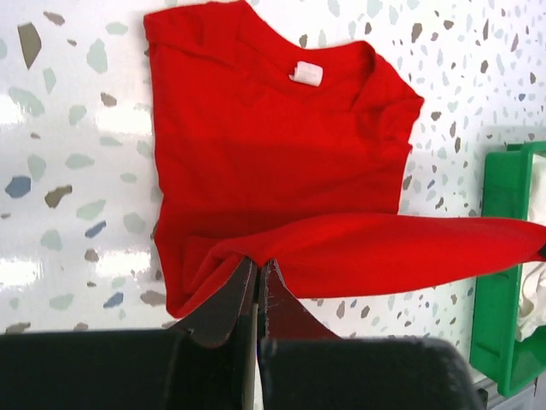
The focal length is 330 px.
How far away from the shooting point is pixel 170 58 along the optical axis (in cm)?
24.0

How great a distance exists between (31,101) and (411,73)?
1.187 feet

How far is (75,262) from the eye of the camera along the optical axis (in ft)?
0.783

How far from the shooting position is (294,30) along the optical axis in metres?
0.297

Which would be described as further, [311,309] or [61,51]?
[311,309]

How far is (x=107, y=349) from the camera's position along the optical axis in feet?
0.106

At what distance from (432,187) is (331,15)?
24.1 cm

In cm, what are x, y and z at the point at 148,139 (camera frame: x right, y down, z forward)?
(-9.8, -5.2, 25.1)

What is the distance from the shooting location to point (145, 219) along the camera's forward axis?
258mm

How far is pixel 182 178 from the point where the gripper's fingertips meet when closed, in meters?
0.139

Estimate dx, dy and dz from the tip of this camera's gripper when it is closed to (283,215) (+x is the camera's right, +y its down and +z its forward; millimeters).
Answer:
(13, -17, 161)

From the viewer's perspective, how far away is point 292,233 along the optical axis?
0.157 metres

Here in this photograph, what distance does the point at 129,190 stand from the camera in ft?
0.818

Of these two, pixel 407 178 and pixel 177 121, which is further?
pixel 407 178

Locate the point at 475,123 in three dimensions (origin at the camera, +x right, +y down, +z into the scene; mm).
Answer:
(269, -115, 450)

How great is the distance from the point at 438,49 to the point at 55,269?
44.8 centimetres

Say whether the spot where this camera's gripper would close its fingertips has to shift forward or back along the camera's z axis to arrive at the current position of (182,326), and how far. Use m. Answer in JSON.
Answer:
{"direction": "back", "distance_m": 0.074}

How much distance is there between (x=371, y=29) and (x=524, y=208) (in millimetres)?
306

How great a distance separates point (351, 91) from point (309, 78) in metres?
0.058

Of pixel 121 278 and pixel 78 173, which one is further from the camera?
pixel 121 278

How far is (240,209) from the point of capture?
28.7 cm

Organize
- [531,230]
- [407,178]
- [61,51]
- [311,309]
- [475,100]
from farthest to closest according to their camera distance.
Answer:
[475,100]
[407,178]
[311,309]
[531,230]
[61,51]

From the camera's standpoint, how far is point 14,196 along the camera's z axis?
0.216 meters

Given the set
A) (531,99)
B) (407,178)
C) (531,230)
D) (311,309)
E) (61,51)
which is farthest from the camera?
(531,99)

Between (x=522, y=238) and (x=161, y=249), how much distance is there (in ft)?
0.879

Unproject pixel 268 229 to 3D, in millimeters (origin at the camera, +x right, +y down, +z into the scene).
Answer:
(-9, 20, 302)

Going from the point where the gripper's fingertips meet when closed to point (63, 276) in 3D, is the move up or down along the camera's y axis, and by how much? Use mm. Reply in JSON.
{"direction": "down", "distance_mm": 25}
